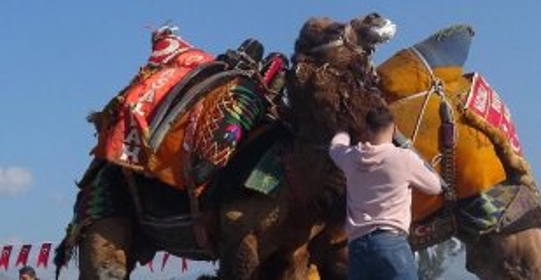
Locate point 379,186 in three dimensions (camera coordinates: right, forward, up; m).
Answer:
(0.69, 8.71, -0.30)

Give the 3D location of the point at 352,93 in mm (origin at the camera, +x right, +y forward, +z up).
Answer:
(572, 9543, 322)

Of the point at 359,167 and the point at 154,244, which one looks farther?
the point at 154,244

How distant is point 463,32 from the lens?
36.9ft

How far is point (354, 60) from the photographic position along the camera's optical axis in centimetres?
980

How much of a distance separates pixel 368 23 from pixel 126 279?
9.18 feet

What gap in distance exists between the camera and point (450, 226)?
10943mm

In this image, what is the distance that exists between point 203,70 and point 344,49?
1.39m

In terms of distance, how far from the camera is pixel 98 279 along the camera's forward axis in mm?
10502

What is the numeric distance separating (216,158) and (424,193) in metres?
1.53

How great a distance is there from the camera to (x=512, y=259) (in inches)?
440

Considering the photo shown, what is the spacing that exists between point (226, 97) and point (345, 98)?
3.68 feet

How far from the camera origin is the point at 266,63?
1068cm

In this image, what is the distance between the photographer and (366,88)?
970cm

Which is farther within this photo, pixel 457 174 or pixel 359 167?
pixel 457 174

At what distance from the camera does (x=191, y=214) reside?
1030cm

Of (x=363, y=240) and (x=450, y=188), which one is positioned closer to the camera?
(x=363, y=240)

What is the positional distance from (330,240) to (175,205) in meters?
1.25

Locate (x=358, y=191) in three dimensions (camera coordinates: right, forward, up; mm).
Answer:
(563, 8789, -332)

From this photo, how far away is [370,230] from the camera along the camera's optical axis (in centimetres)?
873

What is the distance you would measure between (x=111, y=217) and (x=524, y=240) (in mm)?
3361
